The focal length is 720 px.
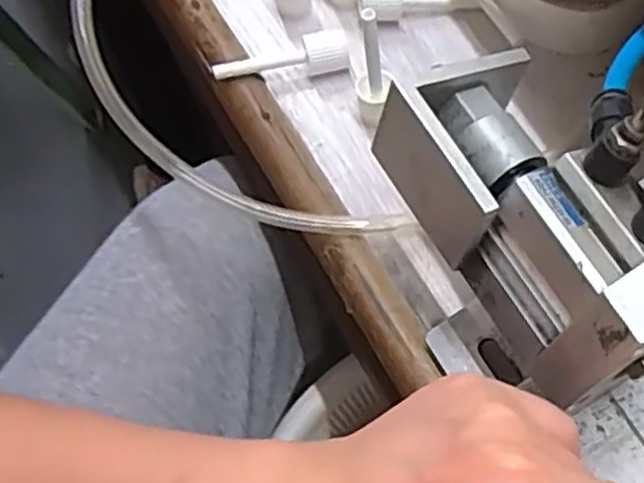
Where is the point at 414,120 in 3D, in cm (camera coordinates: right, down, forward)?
(3.4, -4.0, 25.7)

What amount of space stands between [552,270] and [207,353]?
0.776 ft

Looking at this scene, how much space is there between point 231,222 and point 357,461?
0.248m

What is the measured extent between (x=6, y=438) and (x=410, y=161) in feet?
0.569

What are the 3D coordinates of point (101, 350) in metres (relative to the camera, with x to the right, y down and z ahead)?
(-0.113, 0.061, 0.406)

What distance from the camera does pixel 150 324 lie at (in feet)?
1.346

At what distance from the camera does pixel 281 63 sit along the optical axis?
37.5cm

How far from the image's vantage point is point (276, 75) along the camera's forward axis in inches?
15.08

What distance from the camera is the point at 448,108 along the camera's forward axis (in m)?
0.272

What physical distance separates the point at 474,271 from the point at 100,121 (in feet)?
3.546

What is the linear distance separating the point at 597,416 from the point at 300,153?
0.183m

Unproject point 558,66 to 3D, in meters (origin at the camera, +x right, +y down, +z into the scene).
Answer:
(0.122, -0.087, 0.368)

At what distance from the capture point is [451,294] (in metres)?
0.319

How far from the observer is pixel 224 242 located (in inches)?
16.77

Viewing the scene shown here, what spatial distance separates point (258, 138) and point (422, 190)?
12.1 cm

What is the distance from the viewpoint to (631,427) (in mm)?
252

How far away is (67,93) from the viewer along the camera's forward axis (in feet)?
3.966

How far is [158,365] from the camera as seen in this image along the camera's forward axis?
0.406m
